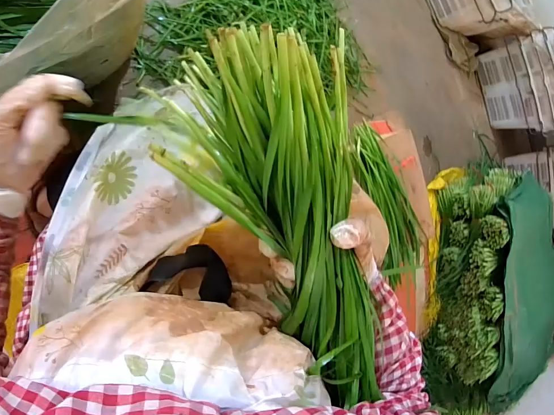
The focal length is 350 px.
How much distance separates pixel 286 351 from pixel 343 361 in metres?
0.072

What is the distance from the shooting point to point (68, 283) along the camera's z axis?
1.081 feet

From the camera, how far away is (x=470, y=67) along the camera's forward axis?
152.5 centimetres

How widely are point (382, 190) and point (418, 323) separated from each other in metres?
0.818

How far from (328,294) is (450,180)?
4.256 ft

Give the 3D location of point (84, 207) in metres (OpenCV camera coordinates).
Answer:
(-0.219, -0.002, 0.356)

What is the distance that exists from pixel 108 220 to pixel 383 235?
0.361 metres

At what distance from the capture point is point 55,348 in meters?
0.196

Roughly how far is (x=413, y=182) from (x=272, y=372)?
0.652m

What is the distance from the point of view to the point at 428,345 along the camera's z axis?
4.115 feet

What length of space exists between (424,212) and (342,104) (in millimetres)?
603

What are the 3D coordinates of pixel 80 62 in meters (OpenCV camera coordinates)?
(-0.270, -0.220, 0.415)

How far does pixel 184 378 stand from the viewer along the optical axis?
0.195 meters

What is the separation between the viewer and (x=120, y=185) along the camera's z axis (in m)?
0.404

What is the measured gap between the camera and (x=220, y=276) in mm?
333

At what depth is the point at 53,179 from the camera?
1.849 feet

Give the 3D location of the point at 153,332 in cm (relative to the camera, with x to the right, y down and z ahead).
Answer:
(-8.3, 8.7, 21.9)

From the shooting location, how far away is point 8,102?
0.700ft
